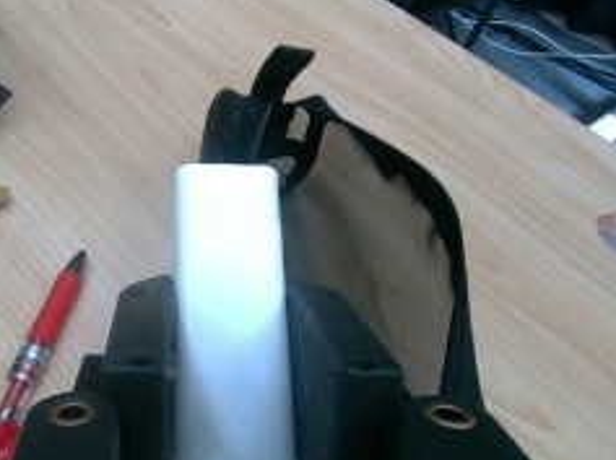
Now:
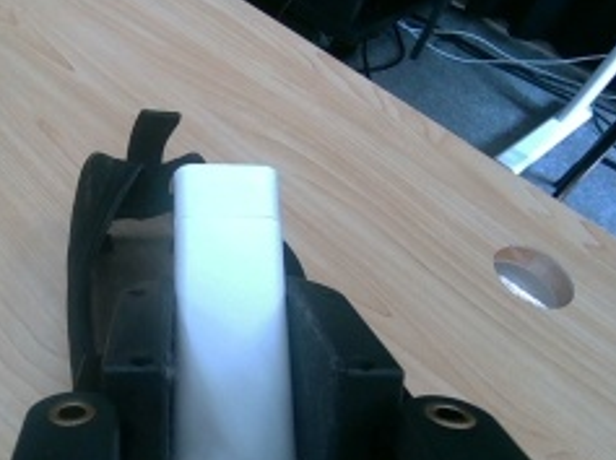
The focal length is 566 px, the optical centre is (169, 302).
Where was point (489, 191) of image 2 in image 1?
[588, 158]
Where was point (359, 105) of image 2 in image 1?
[453, 70]
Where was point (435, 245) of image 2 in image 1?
[536, 207]
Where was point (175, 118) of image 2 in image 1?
[308, 56]
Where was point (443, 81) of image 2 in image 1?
hidden
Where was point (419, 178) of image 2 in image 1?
[517, 143]
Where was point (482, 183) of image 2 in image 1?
[579, 150]
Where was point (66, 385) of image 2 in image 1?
hidden
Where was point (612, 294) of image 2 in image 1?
out of view
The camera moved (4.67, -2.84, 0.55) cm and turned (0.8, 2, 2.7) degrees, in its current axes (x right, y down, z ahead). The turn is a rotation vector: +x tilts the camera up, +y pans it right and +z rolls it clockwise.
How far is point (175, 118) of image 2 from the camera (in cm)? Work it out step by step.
Match in image 1: (308, 56)
Lens distortion: small
With the camera's turn undone = (308, 56) rotated by (-0.8, -2, -2.7) degrees = (275, 61)
Parallax in x = 275 − 175 = 100 px
Pixels from centre = 275 − 169 = 106 px
Depth = (focal length × move right − pixels from centre × move ahead) / parallax = (566 × 4.67 − 106 × 0.55) / 100 = (2643.22 − 58.3) / 100 = 2584.92 / 100 = 25.8 cm
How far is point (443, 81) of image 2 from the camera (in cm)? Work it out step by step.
Match in image 1: hidden, so can't triangulate
Depth by eye ≈ 163.9 cm
